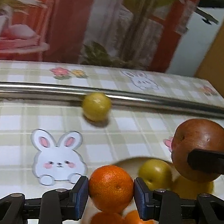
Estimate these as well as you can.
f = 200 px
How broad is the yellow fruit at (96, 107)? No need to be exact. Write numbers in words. Forty-five millimetres
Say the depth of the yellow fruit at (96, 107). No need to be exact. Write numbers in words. Three hundred twenty millimetres
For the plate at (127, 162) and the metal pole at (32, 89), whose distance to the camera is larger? The metal pole
